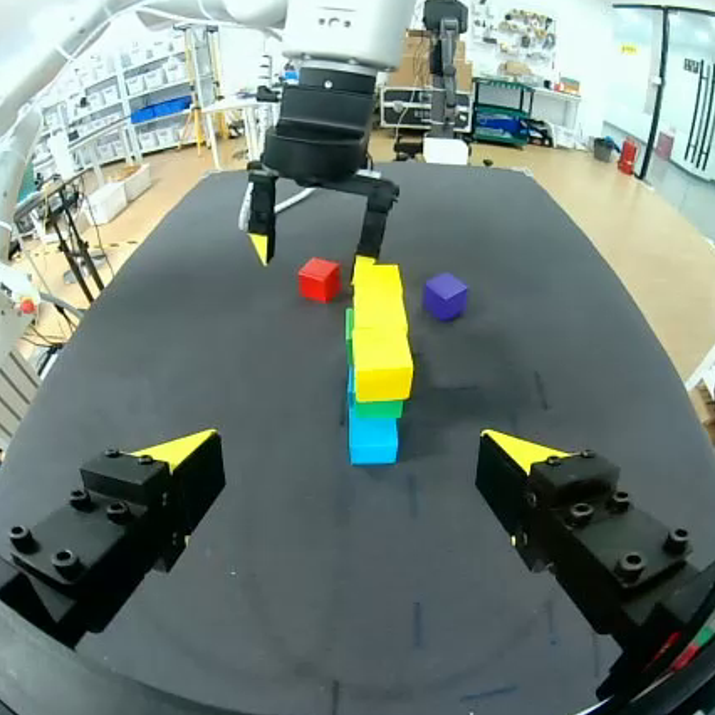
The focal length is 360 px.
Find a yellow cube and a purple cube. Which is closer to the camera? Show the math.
Yellow cube: pixel (380, 349), depth ≈ 18.9 cm
Purple cube: pixel (443, 291), depth ≈ 32.0 cm
Compare the depths: 18.9 < 32.0
Closer: yellow cube
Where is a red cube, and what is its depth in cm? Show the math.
Location: (321, 274)
Endpoints: (319, 259), (319, 301)
Size in the image = 301 - 259 = 42 px
Real size ≈ 4.2 cm
Distance = focal length · real size / size in the image = 360 · 4.2 / 42 = 36.0 cm
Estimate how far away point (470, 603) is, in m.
0.149
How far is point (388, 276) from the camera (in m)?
0.238
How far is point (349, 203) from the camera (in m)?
0.523
